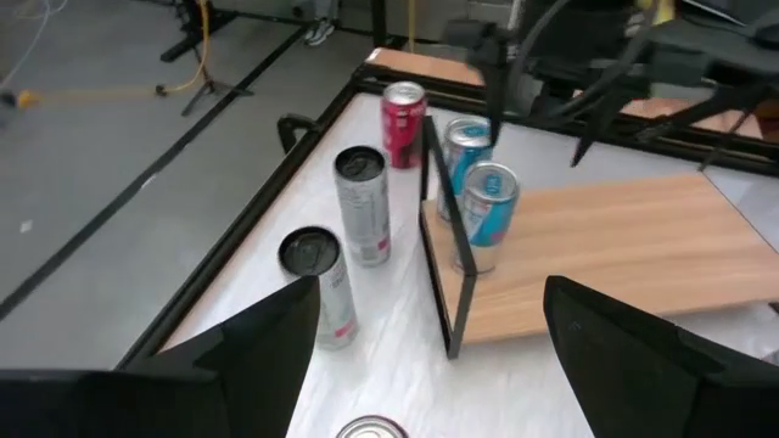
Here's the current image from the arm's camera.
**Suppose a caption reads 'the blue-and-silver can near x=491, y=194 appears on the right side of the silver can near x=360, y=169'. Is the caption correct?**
yes

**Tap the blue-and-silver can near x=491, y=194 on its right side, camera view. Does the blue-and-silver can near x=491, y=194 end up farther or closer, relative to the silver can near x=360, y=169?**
closer

